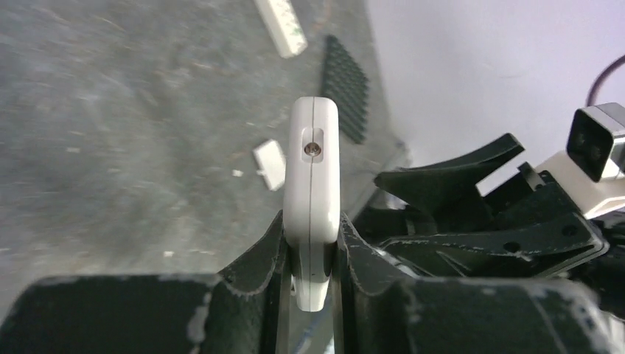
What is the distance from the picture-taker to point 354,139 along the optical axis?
52.8 centimetres

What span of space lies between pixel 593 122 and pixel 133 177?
317 millimetres

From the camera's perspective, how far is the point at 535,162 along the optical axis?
0.657m

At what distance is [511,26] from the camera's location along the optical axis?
1.905ft

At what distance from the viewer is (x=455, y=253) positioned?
21.4 cm

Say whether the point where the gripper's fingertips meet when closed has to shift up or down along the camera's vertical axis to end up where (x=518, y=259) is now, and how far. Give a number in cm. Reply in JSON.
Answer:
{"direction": "down", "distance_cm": 3.3}

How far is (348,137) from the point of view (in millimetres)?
515

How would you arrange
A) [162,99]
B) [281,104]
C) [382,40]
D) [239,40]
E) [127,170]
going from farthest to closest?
[382,40], [281,104], [239,40], [162,99], [127,170]

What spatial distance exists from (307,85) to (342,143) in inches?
4.47

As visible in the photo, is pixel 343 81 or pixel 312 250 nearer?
pixel 312 250

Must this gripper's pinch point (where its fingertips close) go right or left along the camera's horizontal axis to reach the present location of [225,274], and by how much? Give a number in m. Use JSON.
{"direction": "left", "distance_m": 0.021}

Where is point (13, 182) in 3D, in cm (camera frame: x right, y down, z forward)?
(-16.5, 0.3, 17.0)

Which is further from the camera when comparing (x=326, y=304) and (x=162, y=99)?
(x=326, y=304)

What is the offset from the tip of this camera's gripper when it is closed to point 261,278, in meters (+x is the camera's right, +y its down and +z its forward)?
(-0.011, 0.005, -0.074)

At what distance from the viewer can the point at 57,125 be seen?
188mm

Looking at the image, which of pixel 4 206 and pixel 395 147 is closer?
pixel 4 206

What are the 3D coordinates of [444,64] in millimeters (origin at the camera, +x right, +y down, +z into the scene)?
(265, -234, 656)

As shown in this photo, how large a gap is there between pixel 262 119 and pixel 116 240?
0.185m

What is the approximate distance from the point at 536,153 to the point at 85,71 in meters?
0.749

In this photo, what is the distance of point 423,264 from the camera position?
0.736 ft

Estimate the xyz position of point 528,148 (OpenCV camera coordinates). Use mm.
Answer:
(436, -59, 652)

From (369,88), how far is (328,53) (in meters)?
0.157

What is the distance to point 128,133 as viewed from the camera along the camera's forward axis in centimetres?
22.3

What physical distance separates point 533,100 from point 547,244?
1.768 feet

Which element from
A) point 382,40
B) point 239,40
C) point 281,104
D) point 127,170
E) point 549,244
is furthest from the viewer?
point 382,40

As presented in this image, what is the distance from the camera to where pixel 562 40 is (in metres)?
0.555

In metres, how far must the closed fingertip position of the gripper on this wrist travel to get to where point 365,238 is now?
0.378
